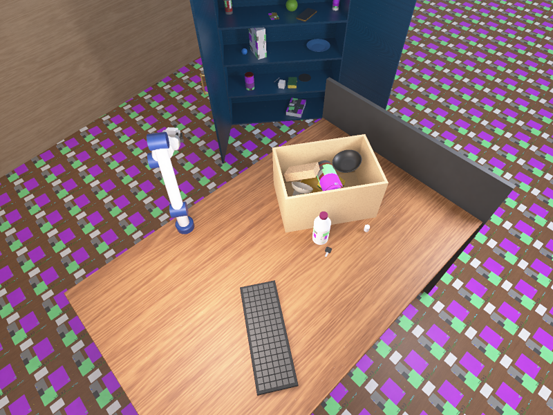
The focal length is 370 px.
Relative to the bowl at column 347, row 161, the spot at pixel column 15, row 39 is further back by 0.82 m.
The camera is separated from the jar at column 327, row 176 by 1.38 m.
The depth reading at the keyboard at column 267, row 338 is 1.21 m.
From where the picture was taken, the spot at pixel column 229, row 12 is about 2.39 m away.
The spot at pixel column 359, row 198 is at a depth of 1.37 m.
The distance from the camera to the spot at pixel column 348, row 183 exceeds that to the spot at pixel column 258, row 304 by 0.33 m.
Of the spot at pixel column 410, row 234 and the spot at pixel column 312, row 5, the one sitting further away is the spot at pixel column 312, row 5.
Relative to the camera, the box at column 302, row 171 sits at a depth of 1.37 m.
